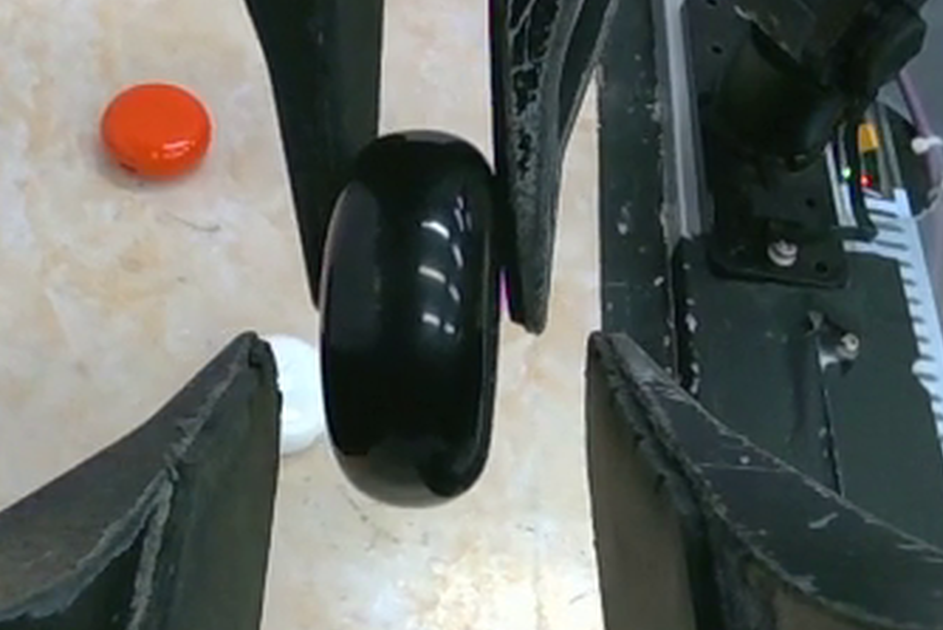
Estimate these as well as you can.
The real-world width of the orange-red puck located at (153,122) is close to 47 millimetres.
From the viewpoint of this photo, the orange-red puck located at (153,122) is 498 millimetres away.
